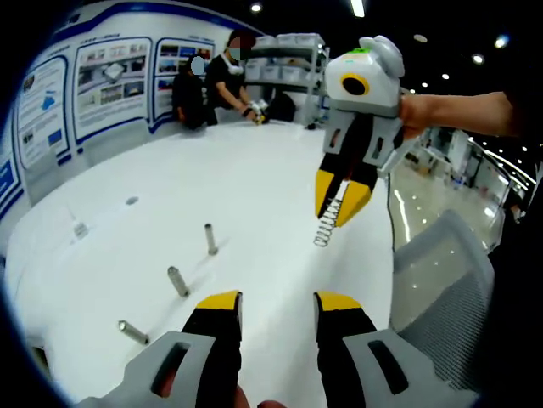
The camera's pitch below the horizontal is 33°.
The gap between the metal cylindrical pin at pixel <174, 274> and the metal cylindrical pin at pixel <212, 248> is 7.6 centimeters.
